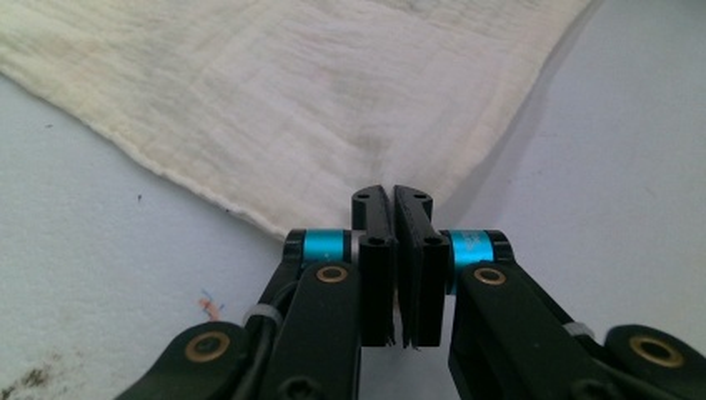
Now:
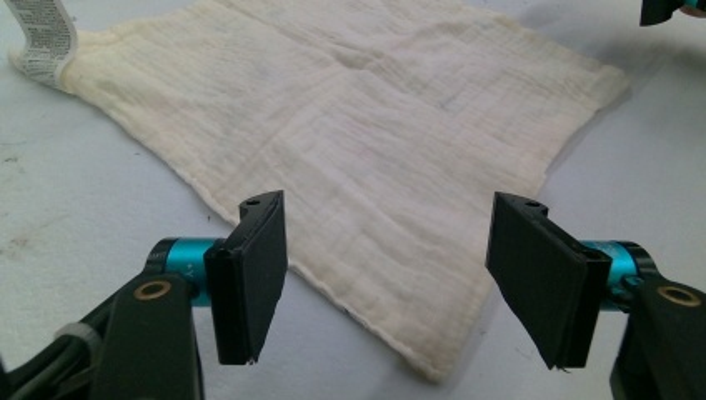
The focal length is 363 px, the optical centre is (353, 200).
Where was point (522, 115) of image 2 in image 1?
[509, 2]
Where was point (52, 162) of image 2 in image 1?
out of view
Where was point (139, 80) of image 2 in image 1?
[34, 24]
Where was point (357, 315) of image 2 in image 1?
hidden
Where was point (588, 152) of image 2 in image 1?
[593, 35]
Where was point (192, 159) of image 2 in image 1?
[108, 110]
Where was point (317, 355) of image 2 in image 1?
hidden
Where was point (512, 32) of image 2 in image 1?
out of view
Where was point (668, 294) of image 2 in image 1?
on the gripper
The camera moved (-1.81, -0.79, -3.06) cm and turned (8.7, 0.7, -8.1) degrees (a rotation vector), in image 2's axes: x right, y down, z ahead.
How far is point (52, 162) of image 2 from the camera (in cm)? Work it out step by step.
Match in image 1: out of view, so can't triangulate
Depth ≈ 17.9 cm
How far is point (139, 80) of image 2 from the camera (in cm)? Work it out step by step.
Match in image 1: (34, 24)
Lens distortion: small
Without the rotation = (34, 24) rotated by (-8.7, -0.7, 8.1) degrees = (71, 46)
Parallax in x = 71 − 139 = -68 px
Pixels from centre = 71 − 353 = -282 px
Depth = (focal length × move right − pixels from centre × move ahead) ÷ parallax = (363 × (-1.81) − (-282) × (-3.06)) ÷ (-68) = (-657.03 − 862.92) ÷ (-68) = -1519.95 ÷ (-68) = 22.4 cm
